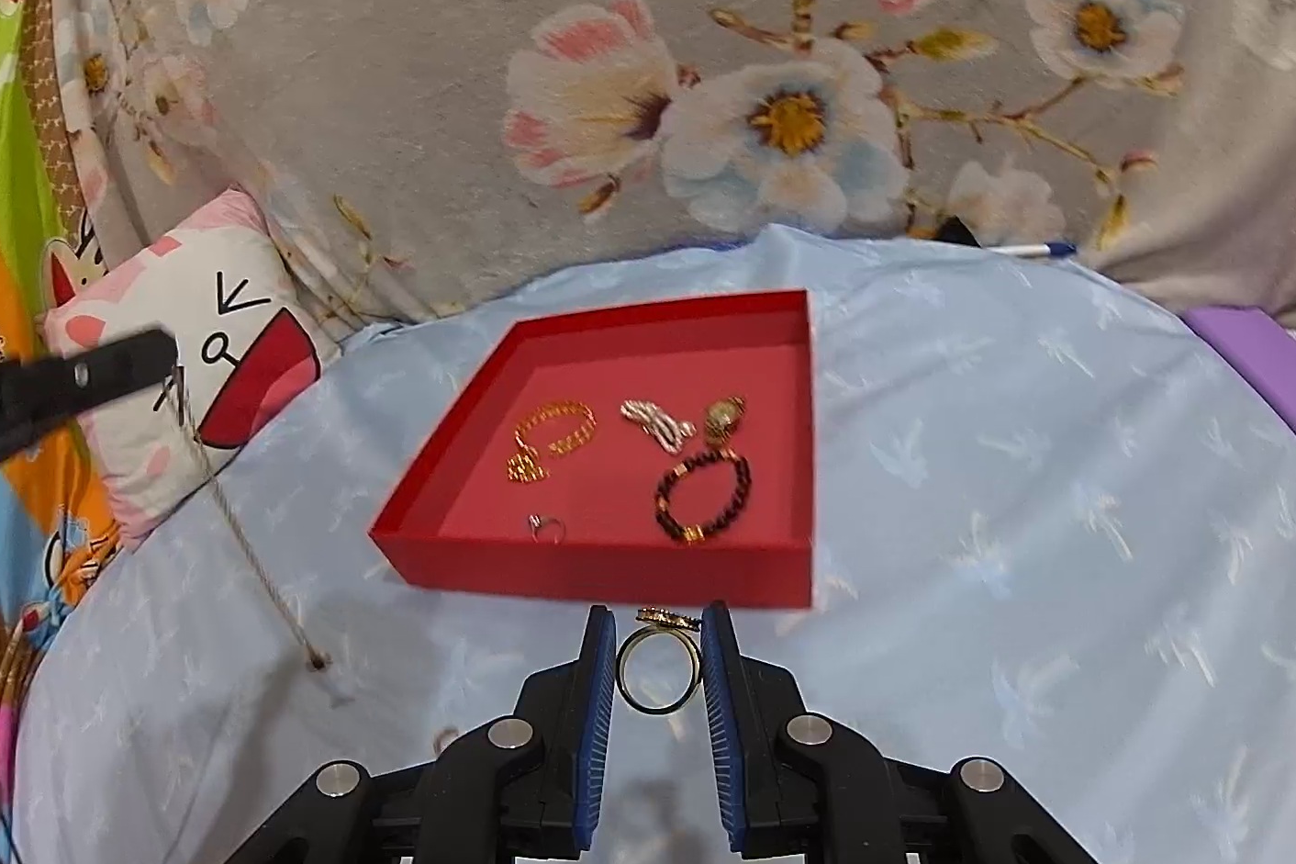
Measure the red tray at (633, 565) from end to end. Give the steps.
Real size ~ 25.1 cm
Edges: (421, 449), (812, 449)
Size in the image = 812 - 421 = 391 px
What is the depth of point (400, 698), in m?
0.264
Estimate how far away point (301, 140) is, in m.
0.448
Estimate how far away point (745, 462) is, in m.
0.335
